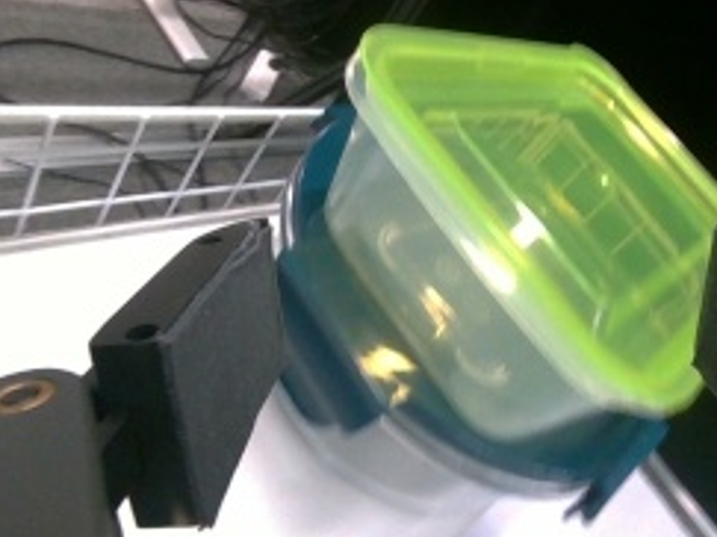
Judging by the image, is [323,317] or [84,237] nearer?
[323,317]

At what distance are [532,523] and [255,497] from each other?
0.379 meters

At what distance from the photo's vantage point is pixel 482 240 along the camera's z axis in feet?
0.447

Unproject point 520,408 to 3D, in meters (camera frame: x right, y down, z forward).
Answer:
(0.041, 0.035, 0.157)

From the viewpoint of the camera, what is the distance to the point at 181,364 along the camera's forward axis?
7.6 cm

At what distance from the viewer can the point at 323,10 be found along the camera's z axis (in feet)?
6.520

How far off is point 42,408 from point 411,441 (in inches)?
4.26

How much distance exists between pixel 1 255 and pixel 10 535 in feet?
0.585

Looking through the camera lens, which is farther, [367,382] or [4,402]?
[367,382]

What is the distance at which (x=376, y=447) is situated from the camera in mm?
187

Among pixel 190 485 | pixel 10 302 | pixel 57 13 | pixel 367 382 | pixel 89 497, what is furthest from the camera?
pixel 57 13

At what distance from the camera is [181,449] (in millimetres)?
77

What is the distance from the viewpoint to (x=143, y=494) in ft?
0.259

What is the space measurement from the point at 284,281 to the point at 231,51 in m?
1.847

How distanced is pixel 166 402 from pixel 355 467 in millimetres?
135

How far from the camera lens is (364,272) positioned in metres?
0.176

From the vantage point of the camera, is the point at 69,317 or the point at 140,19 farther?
the point at 140,19

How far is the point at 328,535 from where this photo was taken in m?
0.199

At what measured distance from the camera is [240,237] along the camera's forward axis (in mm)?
101

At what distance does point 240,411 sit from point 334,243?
0.091 m

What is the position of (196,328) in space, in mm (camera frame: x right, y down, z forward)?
(-19, 7, 81)

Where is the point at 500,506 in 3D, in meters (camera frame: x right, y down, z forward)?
(0.113, 0.191, 0.499)

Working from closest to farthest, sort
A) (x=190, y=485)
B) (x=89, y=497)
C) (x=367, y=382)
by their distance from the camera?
(x=89, y=497), (x=190, y=485), (x=367, y=382)
